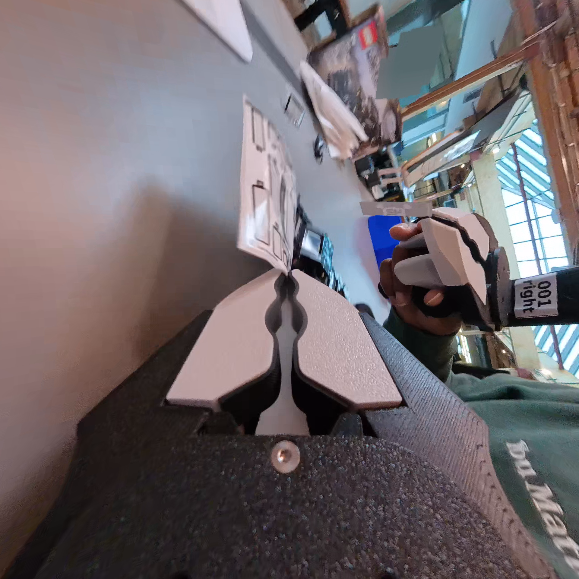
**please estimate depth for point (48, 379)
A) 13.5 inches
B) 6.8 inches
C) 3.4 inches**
C)

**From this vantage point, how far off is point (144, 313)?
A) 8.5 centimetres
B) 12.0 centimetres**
B)

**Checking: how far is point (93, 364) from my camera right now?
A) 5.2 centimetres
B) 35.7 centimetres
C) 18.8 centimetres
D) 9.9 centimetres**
D)

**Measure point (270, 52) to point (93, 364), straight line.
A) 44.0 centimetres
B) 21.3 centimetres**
A)

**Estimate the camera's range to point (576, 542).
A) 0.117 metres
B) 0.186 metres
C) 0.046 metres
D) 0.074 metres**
B)

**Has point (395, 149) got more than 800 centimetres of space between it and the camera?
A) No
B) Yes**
A)

